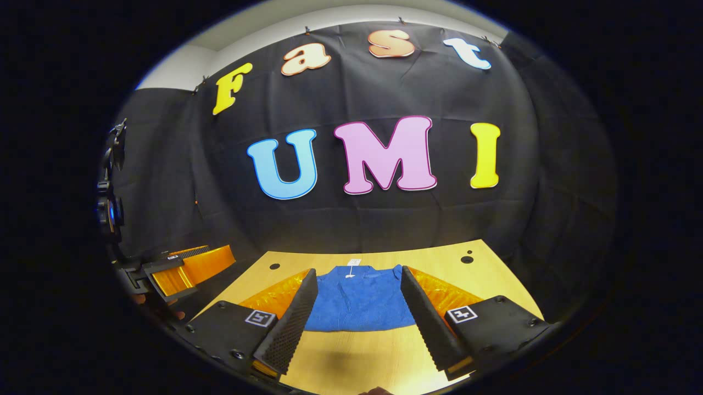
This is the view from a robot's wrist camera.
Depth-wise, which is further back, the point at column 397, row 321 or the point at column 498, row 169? point at column 498, row 169
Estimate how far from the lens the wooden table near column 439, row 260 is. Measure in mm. 620
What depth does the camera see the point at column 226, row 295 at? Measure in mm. 482
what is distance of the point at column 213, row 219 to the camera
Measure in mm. 723
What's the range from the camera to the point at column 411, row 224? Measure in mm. 703
